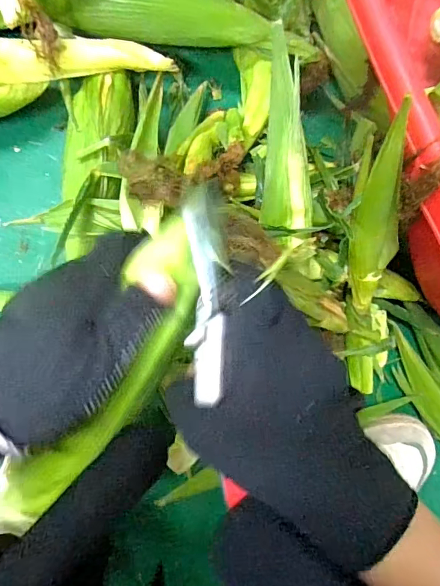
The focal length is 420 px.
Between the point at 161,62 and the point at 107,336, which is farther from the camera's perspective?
the point at 161,62

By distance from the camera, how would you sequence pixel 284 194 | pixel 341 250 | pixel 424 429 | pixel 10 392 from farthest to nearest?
pixel 424 429, pixel 341 250, pixel 284 194, pixel 10 392

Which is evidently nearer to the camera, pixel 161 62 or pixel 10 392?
pixel 10 392

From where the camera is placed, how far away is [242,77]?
0.464 meters

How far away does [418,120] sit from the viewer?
308 mm

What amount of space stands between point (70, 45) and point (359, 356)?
0.441 m

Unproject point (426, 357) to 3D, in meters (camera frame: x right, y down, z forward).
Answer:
(0.246, 0.077, 0.503)

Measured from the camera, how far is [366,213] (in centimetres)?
36.4

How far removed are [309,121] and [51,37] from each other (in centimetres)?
29.1

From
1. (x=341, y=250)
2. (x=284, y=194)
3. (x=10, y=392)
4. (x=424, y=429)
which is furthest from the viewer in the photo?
(x=424, y=429)

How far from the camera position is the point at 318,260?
43.6 cm

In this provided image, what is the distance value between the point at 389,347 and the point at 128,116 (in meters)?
0.390

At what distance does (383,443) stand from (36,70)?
0.518 metres

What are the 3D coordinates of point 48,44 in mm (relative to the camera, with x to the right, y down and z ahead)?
(-153, -223, 378)

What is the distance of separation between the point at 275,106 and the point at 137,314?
265 millimetres

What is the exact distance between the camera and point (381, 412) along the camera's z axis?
0.493 m

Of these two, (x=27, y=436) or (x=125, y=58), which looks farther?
(x=125, y=58)

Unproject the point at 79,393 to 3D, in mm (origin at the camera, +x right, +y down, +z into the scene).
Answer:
(-68, 48, 203)

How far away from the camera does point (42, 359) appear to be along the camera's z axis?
19.8cm

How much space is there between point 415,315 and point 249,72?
33.2 cm

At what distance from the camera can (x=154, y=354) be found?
0.768 ft

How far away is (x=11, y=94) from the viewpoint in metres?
0.404

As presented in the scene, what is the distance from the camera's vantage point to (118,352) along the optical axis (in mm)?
210
